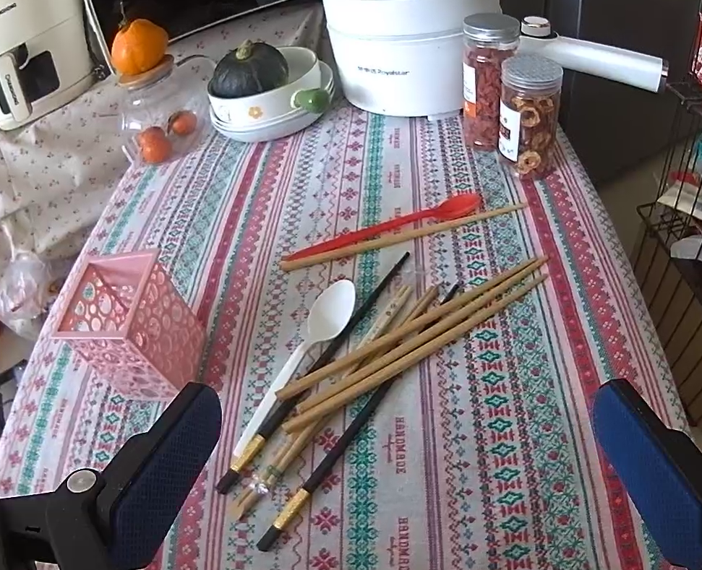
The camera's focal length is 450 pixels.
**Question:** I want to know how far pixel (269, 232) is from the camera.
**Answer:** 17.5 in.

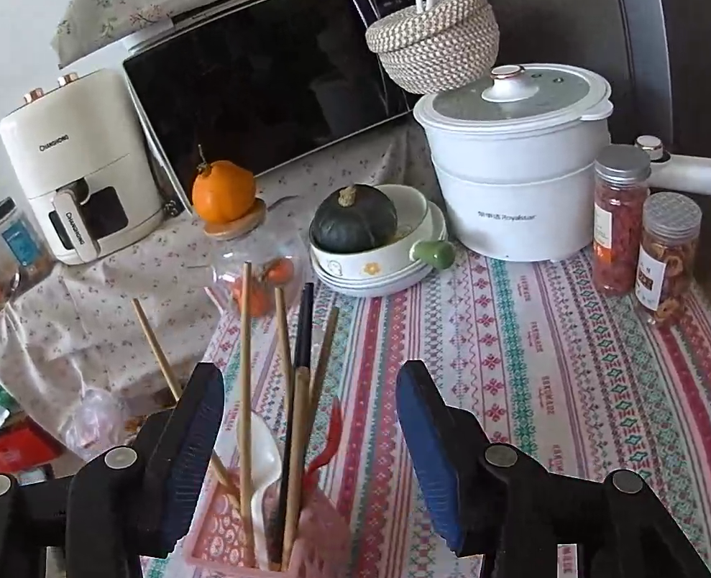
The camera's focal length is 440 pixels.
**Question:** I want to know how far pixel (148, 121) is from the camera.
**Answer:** 20.9 in.

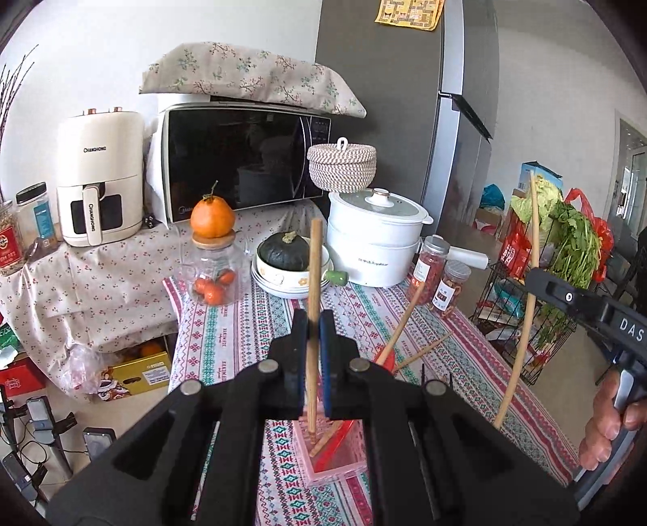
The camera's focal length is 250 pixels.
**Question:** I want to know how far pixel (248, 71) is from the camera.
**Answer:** 16.2 in.

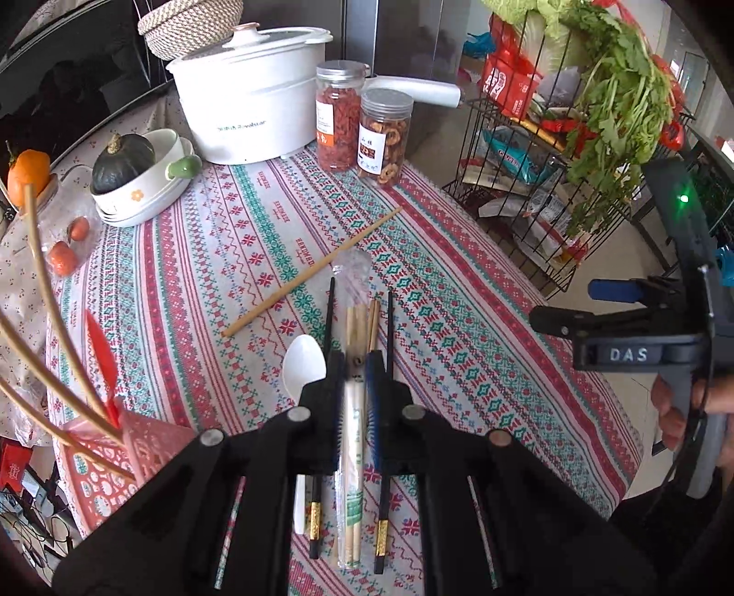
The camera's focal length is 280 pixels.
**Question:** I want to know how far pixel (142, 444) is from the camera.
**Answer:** 4.1 in.

